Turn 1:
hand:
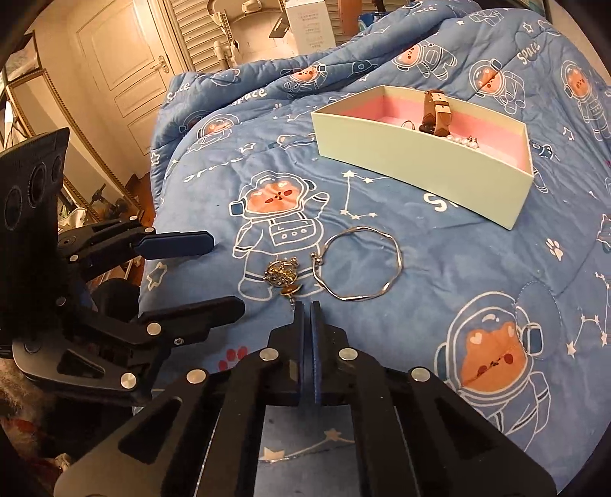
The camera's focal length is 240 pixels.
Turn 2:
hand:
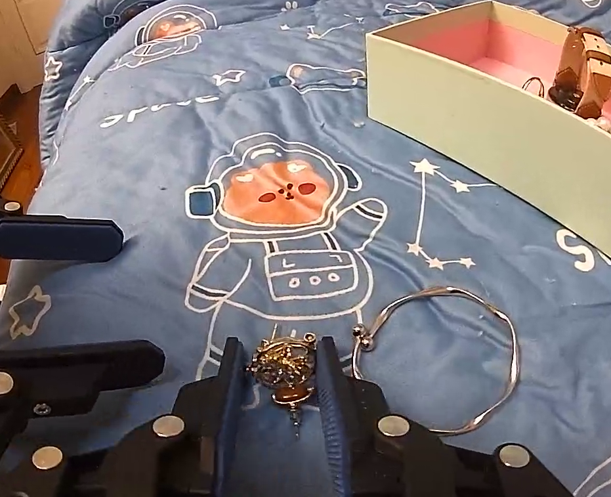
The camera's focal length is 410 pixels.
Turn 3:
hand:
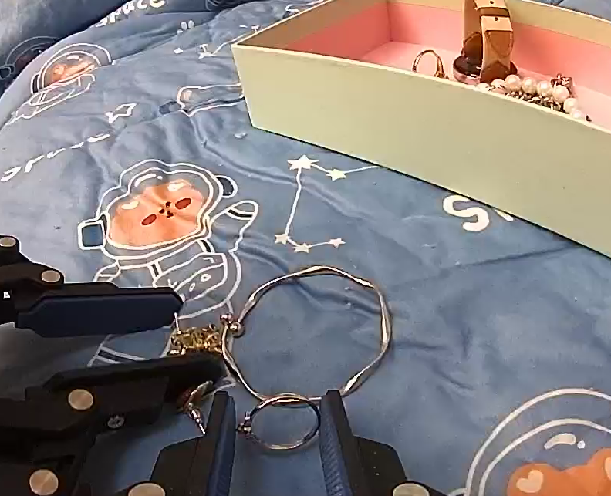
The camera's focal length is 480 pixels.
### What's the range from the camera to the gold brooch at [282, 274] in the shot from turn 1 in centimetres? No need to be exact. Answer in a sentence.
Measured from the camera, the gold brooch at [282, 274] in the shot from turn 1 is 14 centimeters away.

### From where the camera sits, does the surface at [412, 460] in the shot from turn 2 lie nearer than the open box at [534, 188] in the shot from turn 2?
yes

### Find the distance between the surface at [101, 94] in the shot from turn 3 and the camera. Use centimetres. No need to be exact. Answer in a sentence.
The picture puts the surface at [101, 94] in the shot from turn 3 at a depth of 31 centimeters.

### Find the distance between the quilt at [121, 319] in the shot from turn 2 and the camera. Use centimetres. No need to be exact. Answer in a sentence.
The quilt at [121, 319] in the shot from turn 2 sits 13 centimeters from the camera.

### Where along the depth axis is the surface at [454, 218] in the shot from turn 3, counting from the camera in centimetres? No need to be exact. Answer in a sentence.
Looking through the camera, the surface at [454, 218] in the shot from turn 3 is about 18 centimeters away.

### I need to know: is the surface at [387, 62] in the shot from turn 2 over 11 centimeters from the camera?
yes

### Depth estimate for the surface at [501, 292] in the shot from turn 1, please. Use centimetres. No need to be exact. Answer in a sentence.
The depth of the surface at [501, 292] in the shot from turn 1 is 10 centimeters.

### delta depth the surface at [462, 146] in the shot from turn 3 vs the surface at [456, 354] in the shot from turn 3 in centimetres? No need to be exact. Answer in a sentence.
The additional distance from the camera to the surface at [462, 146] in the shot from turn 3, beyond the surface at [456, 354] in the shot from turn 3, is 3 centimeters.

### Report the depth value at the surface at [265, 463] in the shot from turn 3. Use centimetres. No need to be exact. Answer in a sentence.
The scene depth at the surface at [265, 463] in the shot from turn 3 is 12 centimeters.

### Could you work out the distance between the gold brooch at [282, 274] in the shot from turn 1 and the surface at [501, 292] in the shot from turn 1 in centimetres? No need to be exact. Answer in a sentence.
Measured point to point, the gold brooch at [282, 274] in the shot from turn 1 and the surface at [501, 292] in the shot from turn 1 are 14 centimeters apart.

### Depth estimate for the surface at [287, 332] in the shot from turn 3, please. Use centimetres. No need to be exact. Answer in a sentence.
The estimated depth of the surface at [287, 332] in the shot from turn 3 from the camera is 15 centimeters.

